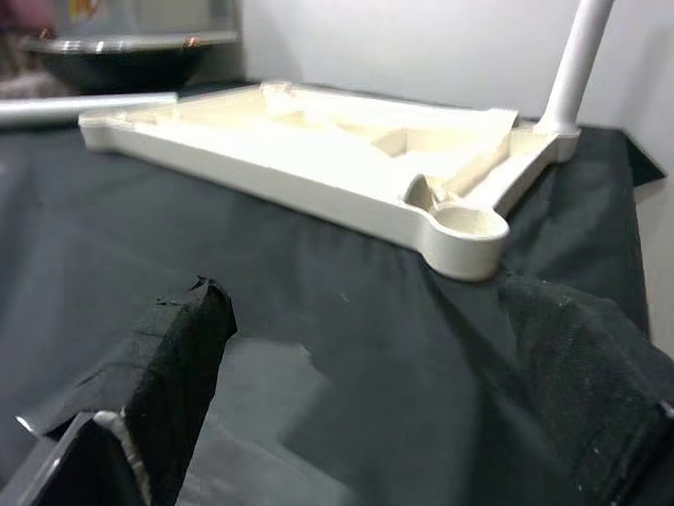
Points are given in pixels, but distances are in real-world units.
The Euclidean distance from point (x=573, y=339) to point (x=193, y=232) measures 261 mm.
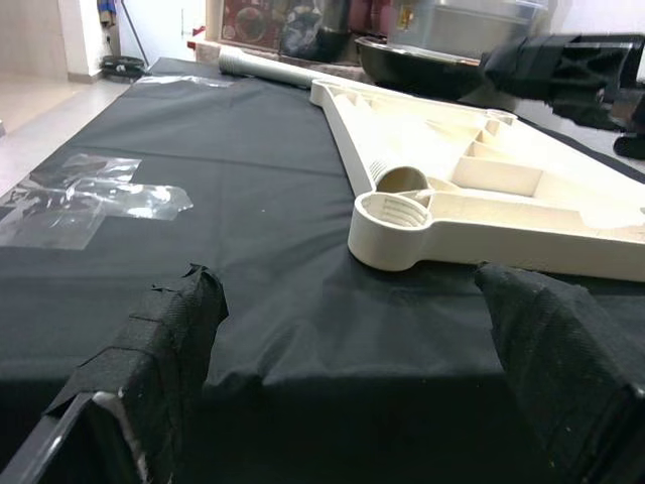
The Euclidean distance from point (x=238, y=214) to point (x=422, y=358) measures 182 mm.
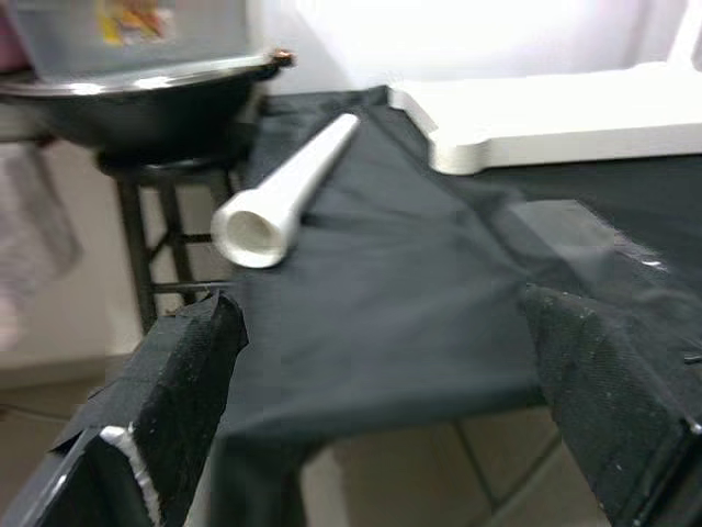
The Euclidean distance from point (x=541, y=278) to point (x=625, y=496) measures 268 mm.
